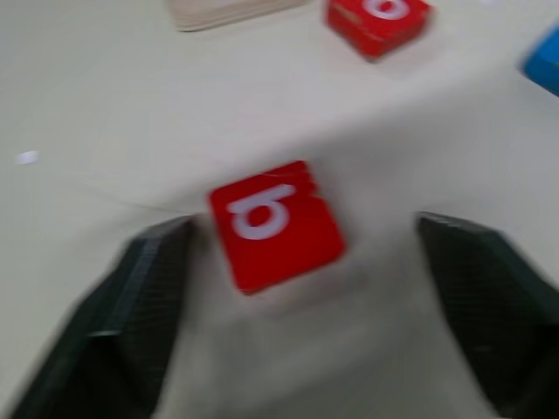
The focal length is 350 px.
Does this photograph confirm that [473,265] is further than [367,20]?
No

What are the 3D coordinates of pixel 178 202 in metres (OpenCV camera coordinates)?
(-0.030, -0.002, 0.108)

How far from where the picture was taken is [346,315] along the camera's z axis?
0.09 m

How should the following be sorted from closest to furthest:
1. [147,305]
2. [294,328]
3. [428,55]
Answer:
[147,305]
[294,328]
[428,55]

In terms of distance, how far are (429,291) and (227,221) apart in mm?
58

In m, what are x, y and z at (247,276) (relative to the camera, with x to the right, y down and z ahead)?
(-0.007, 0.018, 0.091)

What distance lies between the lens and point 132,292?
0.211 feet

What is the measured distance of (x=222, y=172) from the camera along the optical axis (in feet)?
0.37

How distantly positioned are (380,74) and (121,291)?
0.374 ft

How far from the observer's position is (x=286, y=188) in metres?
0.10

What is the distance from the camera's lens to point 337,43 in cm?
13.4

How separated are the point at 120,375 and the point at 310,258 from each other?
51 mm

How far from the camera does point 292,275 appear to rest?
92 millimetres

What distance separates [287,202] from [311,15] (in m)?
0.09

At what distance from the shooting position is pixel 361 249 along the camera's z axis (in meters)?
0.10

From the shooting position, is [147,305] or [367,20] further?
[367,20]

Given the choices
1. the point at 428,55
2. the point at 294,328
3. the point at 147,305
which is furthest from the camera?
the point at 428,55

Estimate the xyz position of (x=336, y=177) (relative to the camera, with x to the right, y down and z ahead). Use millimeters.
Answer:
(20, -10, 110)

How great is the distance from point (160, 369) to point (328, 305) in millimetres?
46

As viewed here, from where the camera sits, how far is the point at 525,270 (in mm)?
66

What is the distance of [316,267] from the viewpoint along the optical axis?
93mm

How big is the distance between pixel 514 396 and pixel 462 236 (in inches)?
1.28

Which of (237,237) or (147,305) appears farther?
(237,237)
